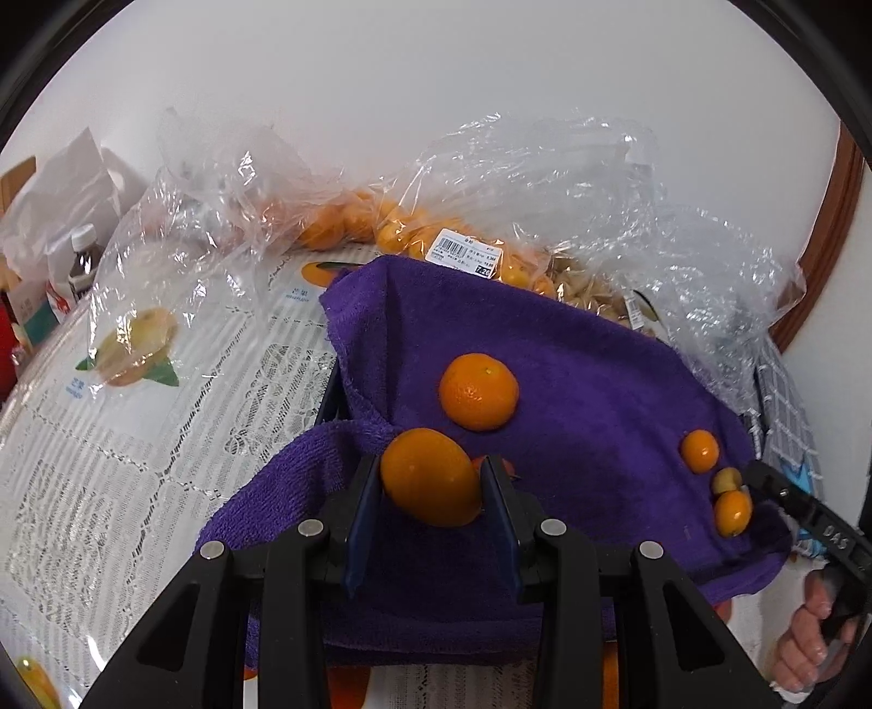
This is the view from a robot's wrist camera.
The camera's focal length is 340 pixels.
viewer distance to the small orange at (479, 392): 15.7 centimetres.
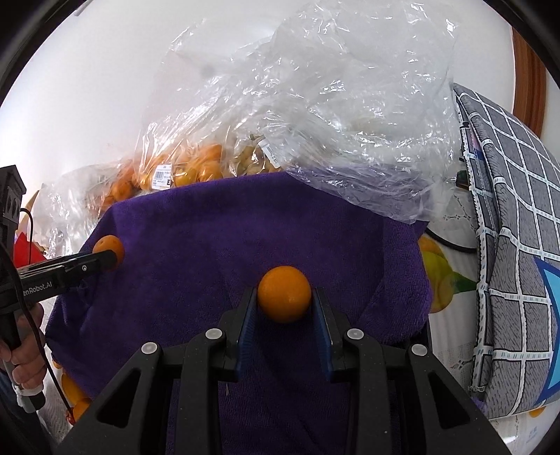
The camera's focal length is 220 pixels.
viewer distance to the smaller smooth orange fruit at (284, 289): 11.0 centimetres.
